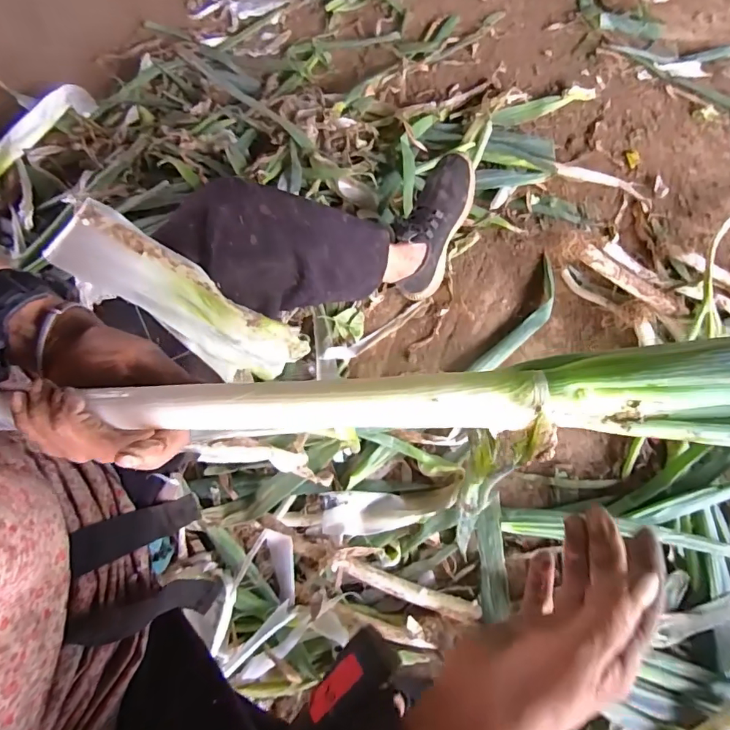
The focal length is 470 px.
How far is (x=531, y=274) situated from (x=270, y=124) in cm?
57.4

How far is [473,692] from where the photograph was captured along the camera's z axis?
0.744 ft

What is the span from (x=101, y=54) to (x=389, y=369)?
98.1cm

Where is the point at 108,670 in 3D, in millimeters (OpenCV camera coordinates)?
(-190, 226, 345)

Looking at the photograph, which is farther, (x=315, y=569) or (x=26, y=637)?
(x=315, y=569)

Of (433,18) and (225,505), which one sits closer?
(225,505)

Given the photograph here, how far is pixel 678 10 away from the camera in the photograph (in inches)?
43.33

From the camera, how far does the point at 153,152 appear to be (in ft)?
2.86

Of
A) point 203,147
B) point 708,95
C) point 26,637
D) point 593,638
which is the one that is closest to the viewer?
point 593,638

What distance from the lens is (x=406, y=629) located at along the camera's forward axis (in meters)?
0.65

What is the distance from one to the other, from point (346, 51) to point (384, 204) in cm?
44.5

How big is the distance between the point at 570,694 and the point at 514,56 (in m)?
1.21

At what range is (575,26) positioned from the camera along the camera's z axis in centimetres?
107.4

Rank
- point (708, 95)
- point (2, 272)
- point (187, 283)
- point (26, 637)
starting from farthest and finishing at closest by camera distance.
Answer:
1. point (708, 95)
2. point (187, 283)
3. point (2, 272)
4. point (26, 637)

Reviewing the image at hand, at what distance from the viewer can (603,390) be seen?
0.26 meters

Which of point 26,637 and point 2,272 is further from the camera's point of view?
point 2,272

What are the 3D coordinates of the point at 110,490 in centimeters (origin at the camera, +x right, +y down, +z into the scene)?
(-21.6, 10.6, 39.6)

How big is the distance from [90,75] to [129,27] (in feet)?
0.47

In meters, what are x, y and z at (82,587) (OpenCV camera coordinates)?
(-0.204, 0.160, 0.336)

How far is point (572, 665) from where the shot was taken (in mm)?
211

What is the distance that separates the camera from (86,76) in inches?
41.39

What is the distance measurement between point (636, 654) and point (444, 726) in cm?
10.3

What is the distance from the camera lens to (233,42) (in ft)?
3.42
